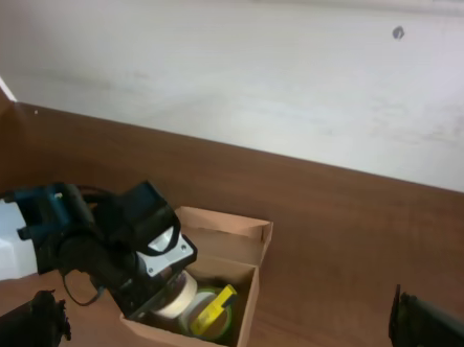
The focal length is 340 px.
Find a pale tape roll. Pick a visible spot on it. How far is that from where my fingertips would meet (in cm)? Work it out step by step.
Where the fingertips would meet: pixel (227, 312), depth: about 9.5 cm
Pale tape roll: pixel (172, 309), depth: about 56.4 cm
Ahead = object depth - fingertip depth = 56.4 - 9.5 = 46.9 cm
Right of the fingertips: about -9.3 cm
Down from the fingertips: about 16.9 cm
Straight-line distance = sqrt(ahead^2 + right^2 + down^2) = sqrt(46.9^2 + (-9.3)^2 + 16.9^2) = 50.7 cm
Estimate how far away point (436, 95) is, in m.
0.59
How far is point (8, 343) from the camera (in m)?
0.07
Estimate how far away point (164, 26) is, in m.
0.68
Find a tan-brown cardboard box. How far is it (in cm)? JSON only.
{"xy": [229, 236], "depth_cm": 70.4}
